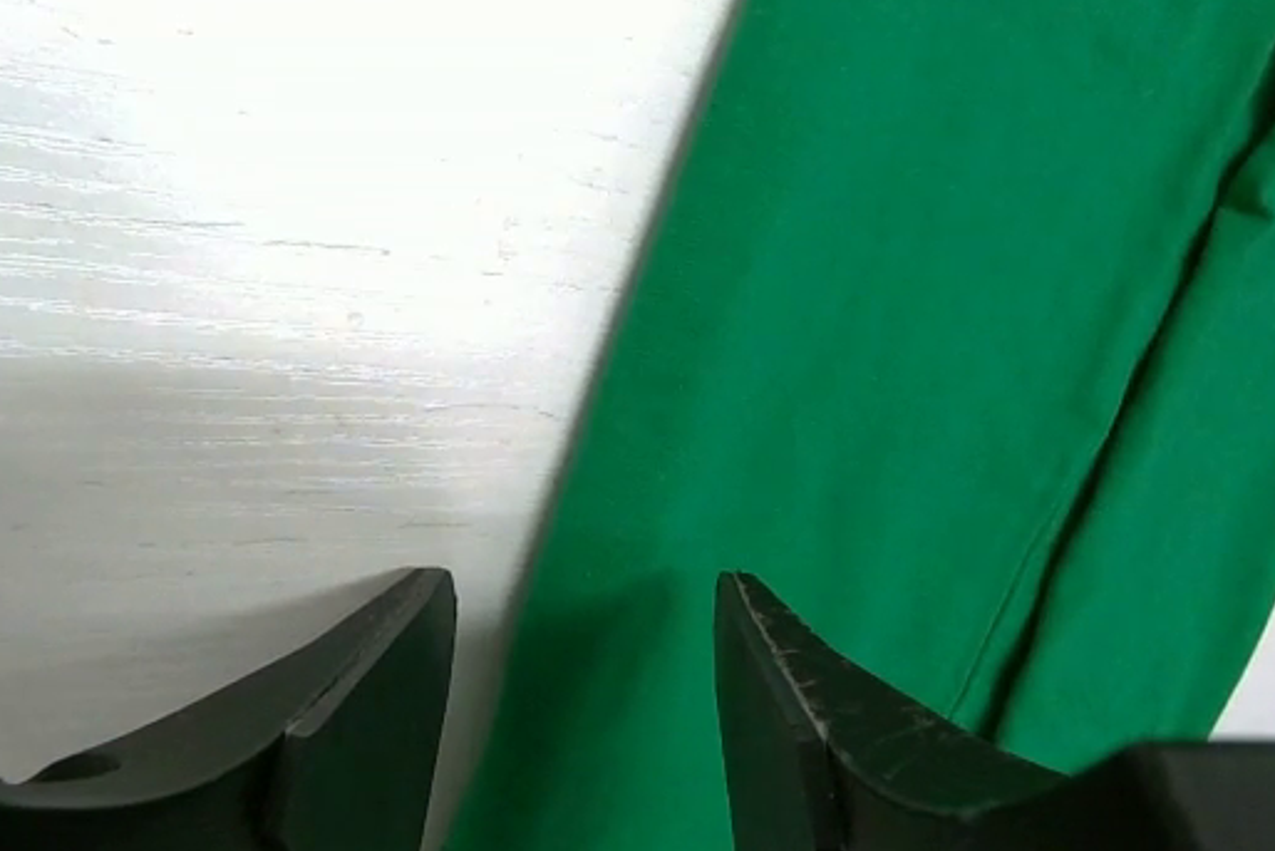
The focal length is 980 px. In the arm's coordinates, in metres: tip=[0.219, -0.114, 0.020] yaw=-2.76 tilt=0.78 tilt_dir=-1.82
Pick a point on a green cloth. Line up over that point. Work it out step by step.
Green cloth: pixel (1025, 286)
Spot straight below the gripper: (556, 577)
Error right in the picture ≈ 0.101 m
Error up in the picture ≈ 0.041 m
Picture right, in the arm's axes = (cos(yaw), sin(yaw)) = (cos(-2.76), sin(-2.76)) = (-0.928, -0.372)
Picture up, in the arm's axes = (-sin(yaw), cos(yaw)) = (0.372, -0.928)
Move = error right × picture right + error up × picture up = 0.101 × (-0.928, -0.372) + 0.041 × (0.372, -0.928) = (-0.078, -0.076) m
New position = tip + move = (0.219, -0.114) + (-0.078, -0.076) = (0.141, -0.190) m
Distance to move = √((-0.078)² + (-0.076)²) = 0.109 m
Lined up before moving (within 0.02 m)? 0.109 ≥ 0.02, so no
